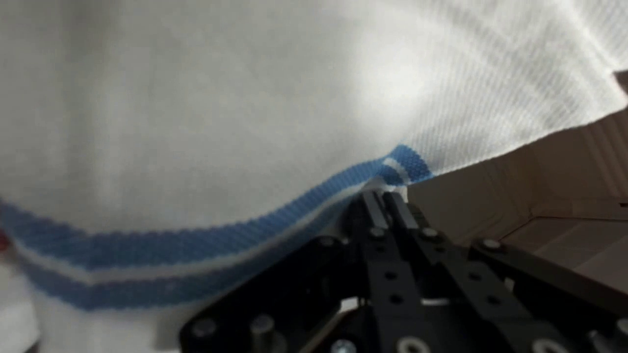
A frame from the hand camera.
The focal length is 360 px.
[INFO] nearer to lens (the surface at 600,287 / the surface at 431,191): surface at 600,287
[INFO] the surface at 458,188 camera distance (inches): 16
[INFO] foreground pick, the surface at 375,318 vs the surface at 520,260: surface at 375,318
[INFO] camera-to-surface at 503,334 distance (inches): 3
[INFO] measured depth of the surface at 327,328 (inches): 5
